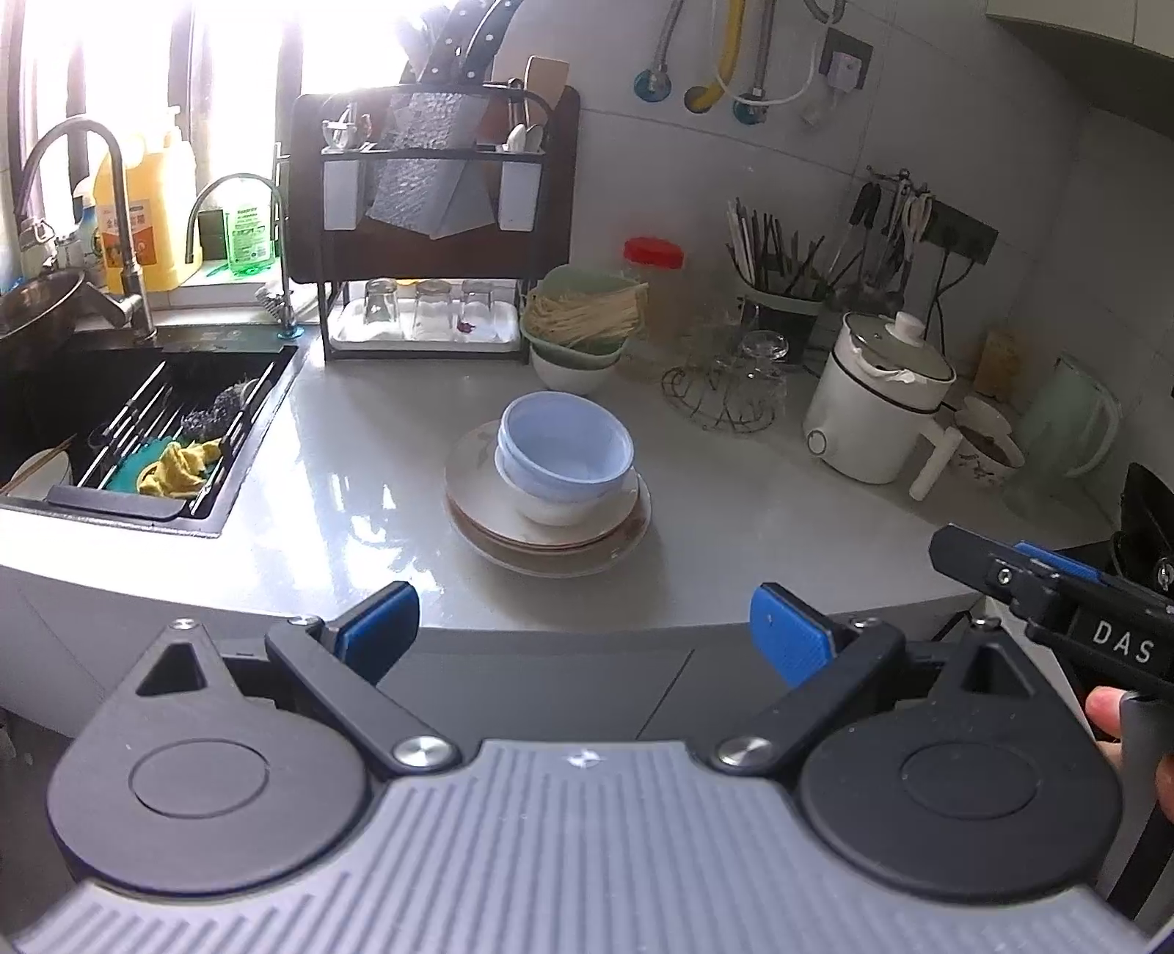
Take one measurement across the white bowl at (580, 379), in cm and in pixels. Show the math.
Actual size ≈ 9.0 cm
Edge pixels: (534, 369), (607, 379)
Size in pixels = √((607 − 534)² + (379 − 369)²) = 74 px
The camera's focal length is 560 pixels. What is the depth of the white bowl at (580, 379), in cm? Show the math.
Distance from the camera = focal length × actual size / size in pixels = 560 × 9.0 / 74 = 68.1 cm
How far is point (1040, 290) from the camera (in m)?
0.928
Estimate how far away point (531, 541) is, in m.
0.453
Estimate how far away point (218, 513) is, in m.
0.470
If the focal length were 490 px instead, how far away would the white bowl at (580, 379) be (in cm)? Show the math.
Distance from the camera = focal length × actual size / size in pixels = 490 × 9.0 / 74 = 59.6 cm
